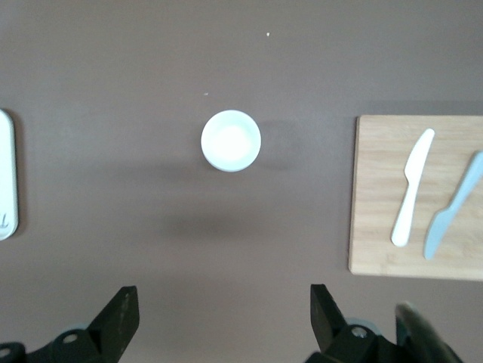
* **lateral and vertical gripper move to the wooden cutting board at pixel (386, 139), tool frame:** right 22.0 centimeters, then up 9.2 centimeters
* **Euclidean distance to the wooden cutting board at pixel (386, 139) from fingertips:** 35.7 centimeters
